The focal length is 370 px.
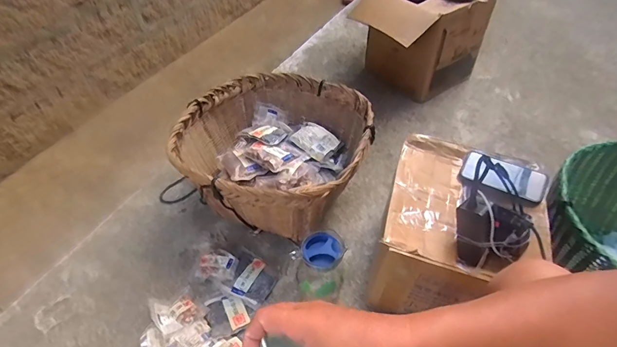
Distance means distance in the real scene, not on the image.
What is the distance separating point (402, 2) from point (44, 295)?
1442mm

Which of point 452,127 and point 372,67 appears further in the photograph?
point 372,67

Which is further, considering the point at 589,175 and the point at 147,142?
the point at 147,142

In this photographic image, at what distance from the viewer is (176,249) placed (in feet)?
3.390

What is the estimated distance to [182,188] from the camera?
1187 millimetres

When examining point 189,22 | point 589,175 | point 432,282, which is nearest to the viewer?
point 432,282

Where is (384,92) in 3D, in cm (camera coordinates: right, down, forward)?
(33.2, -35.3, 159.2)

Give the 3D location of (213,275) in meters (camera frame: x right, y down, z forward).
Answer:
(-0.249, 0.268, 0.957)

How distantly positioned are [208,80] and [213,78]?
57 mm

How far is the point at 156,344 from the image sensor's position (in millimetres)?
845

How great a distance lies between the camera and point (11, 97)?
5.677 feet

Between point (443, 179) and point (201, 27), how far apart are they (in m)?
2.372

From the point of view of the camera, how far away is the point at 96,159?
1.871m

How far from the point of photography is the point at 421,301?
784 mm

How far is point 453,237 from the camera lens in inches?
29.15

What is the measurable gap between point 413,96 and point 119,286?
1.261 m

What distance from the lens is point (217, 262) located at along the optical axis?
3.213 feet

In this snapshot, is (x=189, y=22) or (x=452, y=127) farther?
(x=189, y=22)

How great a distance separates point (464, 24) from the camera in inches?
51.83

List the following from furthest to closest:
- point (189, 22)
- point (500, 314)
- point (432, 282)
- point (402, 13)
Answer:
point (189, 22), point (402, 13), point (432, 282), point (500, 314)

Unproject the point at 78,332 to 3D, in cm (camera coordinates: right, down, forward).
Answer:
(-55.4, 38.3, 87.9)

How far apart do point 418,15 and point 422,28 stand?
76 millimetres

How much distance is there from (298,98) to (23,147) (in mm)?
1585
